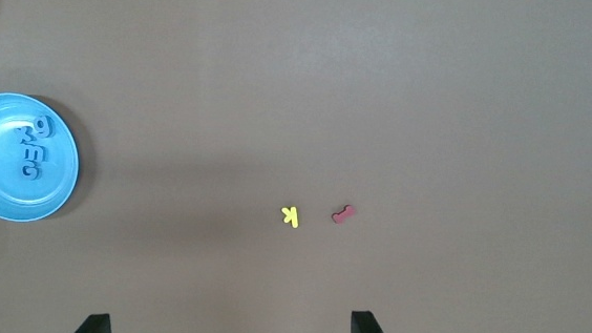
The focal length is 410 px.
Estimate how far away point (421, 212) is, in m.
0.628
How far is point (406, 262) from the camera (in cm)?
64.5
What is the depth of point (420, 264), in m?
0.645
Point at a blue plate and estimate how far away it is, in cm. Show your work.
Position in the image: (15, 154)
Opposite edges: (15, 94), (15, 220)
Size in pixels = 220 - 94 = 126 px
Real size ≈ 19.6 cm
Distance from the camera = focal length * real size / size in pixels = 410 * 19.6 / 126 = 63.8 cm
